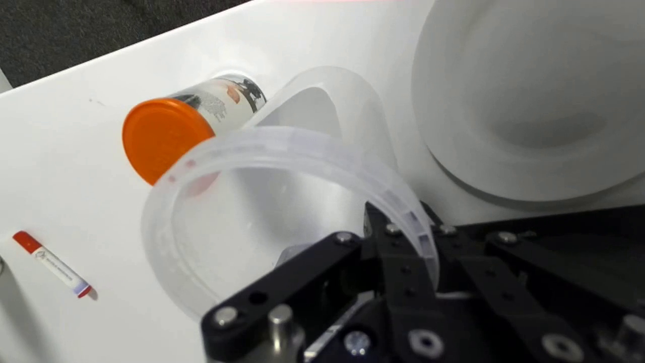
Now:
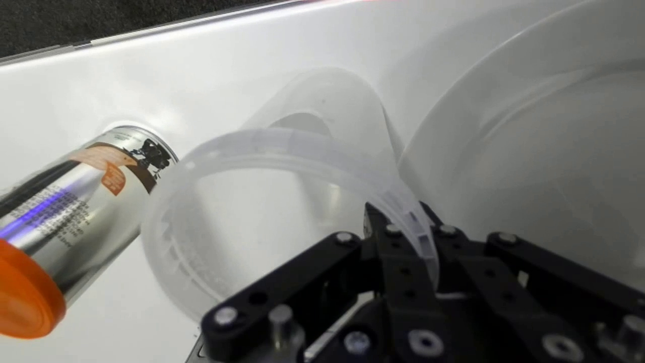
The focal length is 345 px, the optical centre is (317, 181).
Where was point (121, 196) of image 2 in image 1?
[239, 106]
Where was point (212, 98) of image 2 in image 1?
[293, 41]
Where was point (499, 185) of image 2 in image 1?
[509, 73]
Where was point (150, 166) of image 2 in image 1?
[251, 94]
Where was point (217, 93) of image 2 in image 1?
[296, 37]
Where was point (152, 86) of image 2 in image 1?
[249, 39]
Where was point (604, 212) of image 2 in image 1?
[590, 81]
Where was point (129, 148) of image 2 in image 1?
[236, 82]
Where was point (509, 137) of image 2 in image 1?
[511, 33]
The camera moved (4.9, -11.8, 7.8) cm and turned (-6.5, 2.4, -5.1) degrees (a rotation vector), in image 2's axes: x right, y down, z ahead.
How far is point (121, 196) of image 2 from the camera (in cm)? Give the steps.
In image 1: (239, 106)
Lens distortion: small
With the camera's turn undone = (239, 106) rotated by (6.5, -2.4, 5.1) degrees = (230, 55)
Disparity in y = 55 − 196 = -141 px
Pixels from centre = 55 − 181 = -126 px
Depth = (focal length × move down − pixels from centre × move ahead) ÷ disparity = (345 × (-11.8) − (-126) × 7.8) ÷ (-141) = (-4071 − (-982.8)) ÷ (-141) = -3088.2 ÷ (-141) = 21.9 cm
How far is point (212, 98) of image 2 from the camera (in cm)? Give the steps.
In image 1: (293, 41)
Lens distortion: small
With the camera's turn undone = (293, 41) rotated by (6.5, -2.4, 5.1) degrees = (292, -10)
Disparity in y = -10 − 98 = -108 px
Pixels from centre = -10 − 181 = -191 px
Depth = (focal length × move down − pixels from centre × move ahead) ÷ disparity = (345 × (-11.8) − (-191) × 7.8) ÷ (-108) = (-4071 − (-1489.8)) ÷ (-108) = -2581.2 ÷ (-108) = 23.9 cm
